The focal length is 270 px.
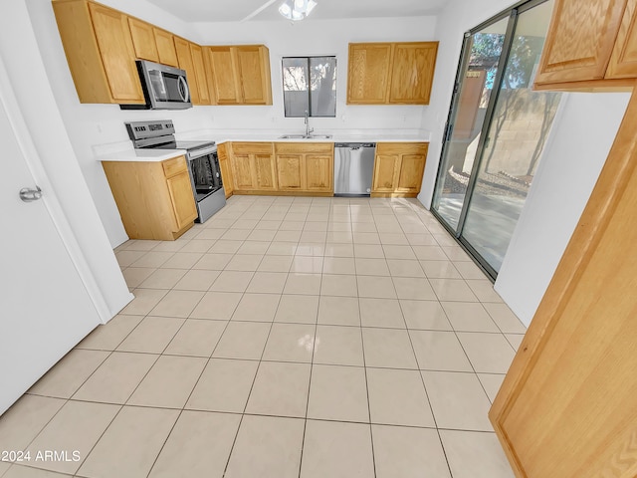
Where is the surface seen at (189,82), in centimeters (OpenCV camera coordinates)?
(-180, -219, 378)

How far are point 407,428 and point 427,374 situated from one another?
346 mm

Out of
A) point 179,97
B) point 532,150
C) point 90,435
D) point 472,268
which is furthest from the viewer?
point 179,97

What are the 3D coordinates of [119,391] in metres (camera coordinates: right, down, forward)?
(-1.07, 0.82, 1.46)

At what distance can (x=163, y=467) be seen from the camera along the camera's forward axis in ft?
3.77

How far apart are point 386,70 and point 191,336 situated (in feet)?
13.9

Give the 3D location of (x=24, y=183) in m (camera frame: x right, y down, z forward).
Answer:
(-1.54, -0.29, 1.41)

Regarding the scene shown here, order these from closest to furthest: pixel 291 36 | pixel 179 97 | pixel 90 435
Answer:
pixel 90 435
pixel 179 97
pixel 291 36

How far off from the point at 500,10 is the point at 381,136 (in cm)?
220

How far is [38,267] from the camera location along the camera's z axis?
1.49 metres

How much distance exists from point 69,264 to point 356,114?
4.22 metres

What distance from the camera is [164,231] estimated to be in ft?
9.89

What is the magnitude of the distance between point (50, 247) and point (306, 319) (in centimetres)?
159

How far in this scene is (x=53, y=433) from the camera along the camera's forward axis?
1276 millimetres

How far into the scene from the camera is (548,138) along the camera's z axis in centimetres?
167

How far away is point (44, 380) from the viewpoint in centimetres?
153

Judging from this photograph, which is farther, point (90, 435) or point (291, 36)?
point (291, 36)

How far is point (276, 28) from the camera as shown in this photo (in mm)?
4125

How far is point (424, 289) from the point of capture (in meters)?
2.24

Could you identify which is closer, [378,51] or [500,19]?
[500,19]

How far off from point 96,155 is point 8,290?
185 centimetres

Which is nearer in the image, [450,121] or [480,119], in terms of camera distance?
[480,119]

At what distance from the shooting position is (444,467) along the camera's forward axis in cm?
114
